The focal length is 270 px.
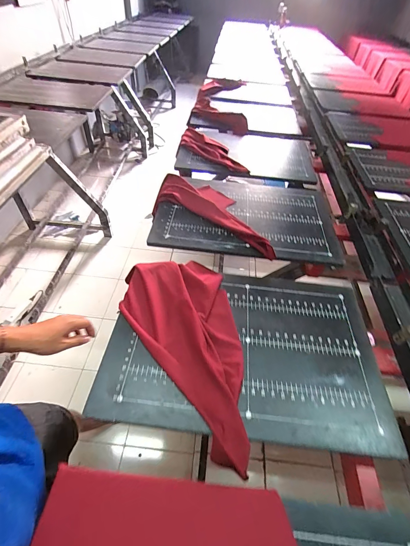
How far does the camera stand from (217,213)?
92.9cm

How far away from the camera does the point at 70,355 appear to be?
1508 mm

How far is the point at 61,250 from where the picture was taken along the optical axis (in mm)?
2163

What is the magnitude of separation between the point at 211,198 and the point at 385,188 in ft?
2.574

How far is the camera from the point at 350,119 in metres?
1.727

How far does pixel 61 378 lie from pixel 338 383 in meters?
1.419

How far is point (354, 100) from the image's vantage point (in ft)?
7.140

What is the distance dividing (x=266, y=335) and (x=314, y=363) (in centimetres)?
11.9

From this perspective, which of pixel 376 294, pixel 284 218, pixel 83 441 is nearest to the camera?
pixel 376 294

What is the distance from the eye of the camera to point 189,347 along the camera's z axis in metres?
0.595

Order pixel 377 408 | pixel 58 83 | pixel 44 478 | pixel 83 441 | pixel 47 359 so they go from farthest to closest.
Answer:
pixel 58 83, pixel 47 359, pixel 83 441, pixel 377 408, pixel 44 478

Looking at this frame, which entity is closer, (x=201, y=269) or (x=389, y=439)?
(x=389, y=439)

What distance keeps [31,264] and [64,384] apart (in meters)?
1.031

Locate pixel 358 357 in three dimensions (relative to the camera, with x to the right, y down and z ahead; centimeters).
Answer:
(35.2, 19.5, 62.8)

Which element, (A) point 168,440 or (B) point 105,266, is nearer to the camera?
(A) point 168,440

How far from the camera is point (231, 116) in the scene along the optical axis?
1566mm

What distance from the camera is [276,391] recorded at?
0.561 metres

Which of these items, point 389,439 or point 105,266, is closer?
point 389,439

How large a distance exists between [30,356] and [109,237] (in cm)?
106.6

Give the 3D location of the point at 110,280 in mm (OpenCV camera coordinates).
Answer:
(-668, 56, 1929)

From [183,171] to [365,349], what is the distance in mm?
990

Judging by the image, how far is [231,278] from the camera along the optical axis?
75.8cm

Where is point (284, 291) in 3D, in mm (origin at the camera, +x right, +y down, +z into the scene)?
(213, 50, 737)
